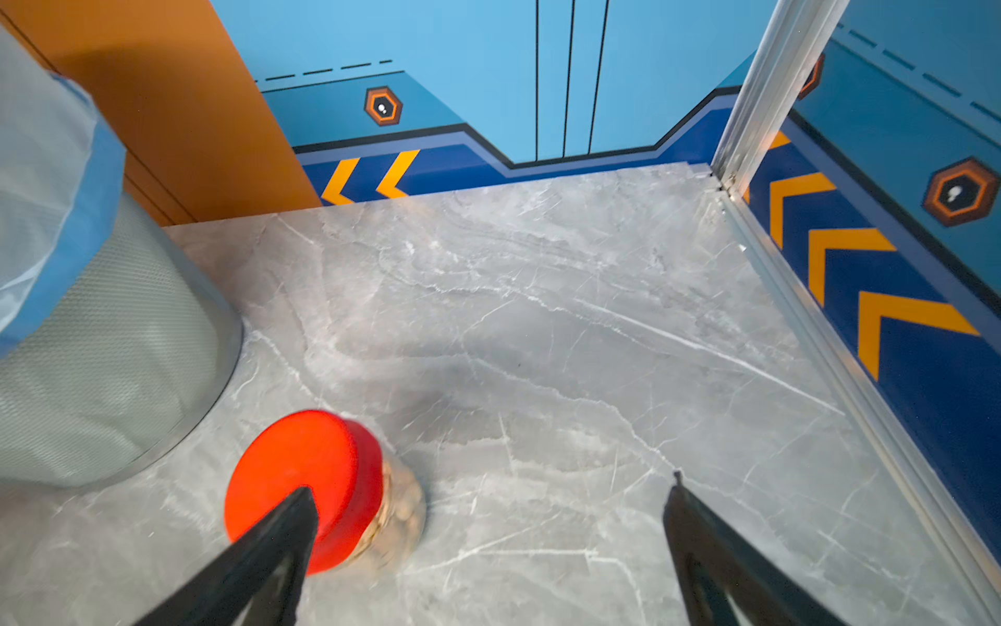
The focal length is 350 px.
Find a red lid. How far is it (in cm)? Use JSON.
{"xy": [318, 450], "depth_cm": 17.5}
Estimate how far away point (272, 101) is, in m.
0.420
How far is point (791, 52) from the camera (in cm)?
38.0
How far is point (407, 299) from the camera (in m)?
0.396
